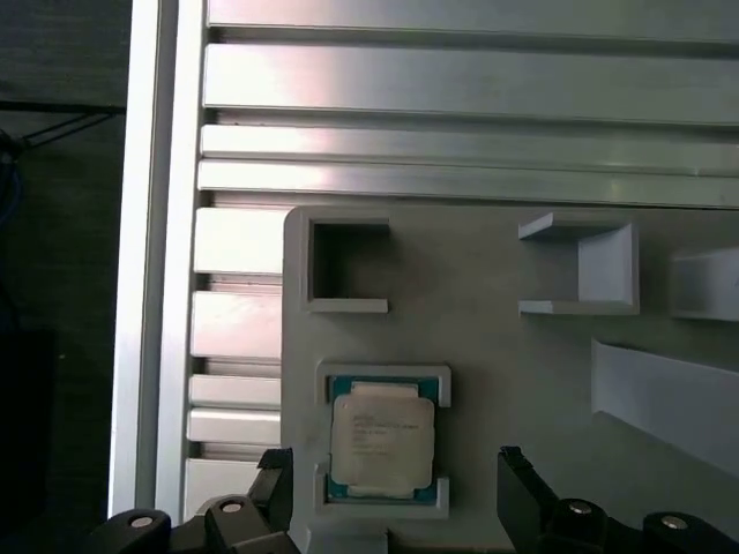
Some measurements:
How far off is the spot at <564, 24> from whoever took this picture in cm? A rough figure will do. The spot at <564, 24> sits about 22 centimeters away.
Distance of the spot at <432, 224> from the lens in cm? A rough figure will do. Maybe 21 centimeters.
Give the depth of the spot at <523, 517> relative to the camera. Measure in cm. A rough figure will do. Approximately 12 centimeters.
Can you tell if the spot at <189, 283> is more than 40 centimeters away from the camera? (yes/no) no
